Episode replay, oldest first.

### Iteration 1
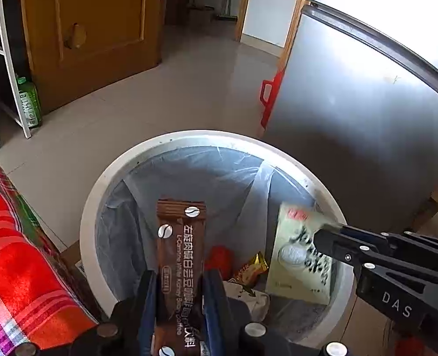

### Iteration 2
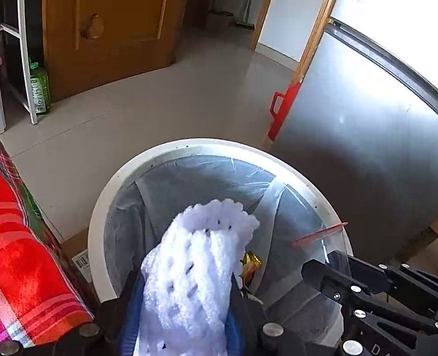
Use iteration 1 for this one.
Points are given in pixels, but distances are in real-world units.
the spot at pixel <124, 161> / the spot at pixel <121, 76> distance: 128.0 centimetres.
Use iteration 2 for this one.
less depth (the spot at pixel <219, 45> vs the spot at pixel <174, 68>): The spot at pixel <174, 68>.
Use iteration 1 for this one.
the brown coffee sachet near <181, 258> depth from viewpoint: 11.8 centimetres.
